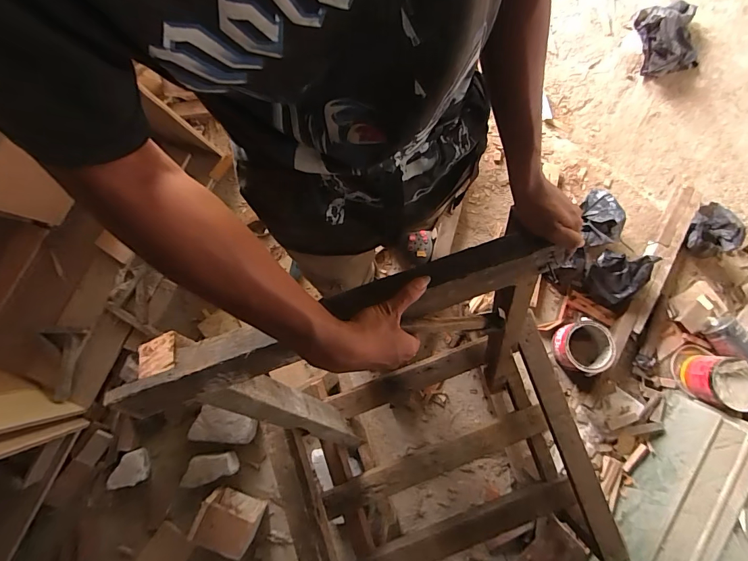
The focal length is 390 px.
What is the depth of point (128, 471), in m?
1.161
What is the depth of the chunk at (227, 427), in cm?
120.5
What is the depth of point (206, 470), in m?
1.158
